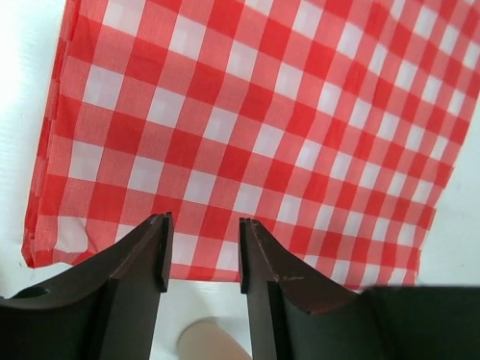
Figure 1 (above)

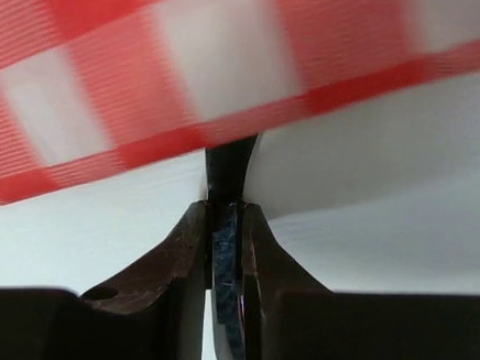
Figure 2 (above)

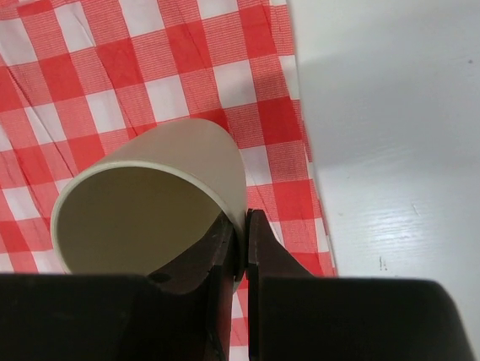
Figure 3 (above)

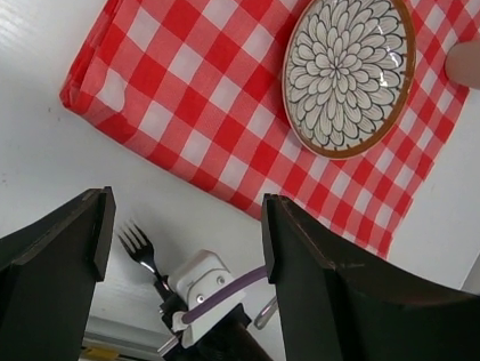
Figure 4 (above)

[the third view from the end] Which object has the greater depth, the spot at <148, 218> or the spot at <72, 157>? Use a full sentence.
In terms of distance to the camera, between the spot at <148, 218> and the spot at <72, 157> the larger belongs to the spot at <148, 218>.
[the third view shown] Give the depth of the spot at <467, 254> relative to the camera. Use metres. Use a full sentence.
The distance from the camera to the spot at <467, 254> is 0.257 m.
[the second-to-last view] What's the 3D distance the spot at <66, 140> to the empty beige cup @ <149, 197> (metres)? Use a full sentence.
The direct distance between the spot at <66, 140> and the empty beige cup @ <149, 197> works out to 0.140 m.
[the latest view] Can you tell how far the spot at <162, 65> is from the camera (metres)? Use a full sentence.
The spot at <162, 65> lies at roughly 0.415 m from the camera.
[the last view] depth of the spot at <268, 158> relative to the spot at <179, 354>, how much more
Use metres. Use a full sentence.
Seen from the camera, the spot at <268, 158> lies further off than the spot at <179, 354> by about 0.142 m.
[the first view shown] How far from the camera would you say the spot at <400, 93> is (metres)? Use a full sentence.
The camera is separated from the spot at <400, 93> by 0.471 m.
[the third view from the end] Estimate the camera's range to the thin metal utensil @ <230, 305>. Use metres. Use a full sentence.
The distance between the lens and the thin metal utensil @ <230, 305> is 0.143 m.
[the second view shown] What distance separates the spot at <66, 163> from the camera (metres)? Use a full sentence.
The spot at <66, 163> is at a depth of 0.130 m.
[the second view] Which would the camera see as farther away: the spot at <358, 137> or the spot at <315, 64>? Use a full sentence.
Of the spot at <358, 137> and the spot at <315, 64>, the one farther from the camera is the spot at <358, 137>.
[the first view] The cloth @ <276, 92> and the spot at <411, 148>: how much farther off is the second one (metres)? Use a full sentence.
The extra depth of the spot at <411, 148> over the cloth @ <276, 92> is 0.122 m.
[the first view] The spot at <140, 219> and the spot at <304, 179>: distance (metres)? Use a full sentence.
The estimated distance from the spot at <304, 179> to the spot at <140, 219> is 0.188 m.
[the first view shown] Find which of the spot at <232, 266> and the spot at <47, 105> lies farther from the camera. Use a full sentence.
As for the spot at <232, 266> and the spot at <47, 105>, the farther away is the spot at <232, 266>.
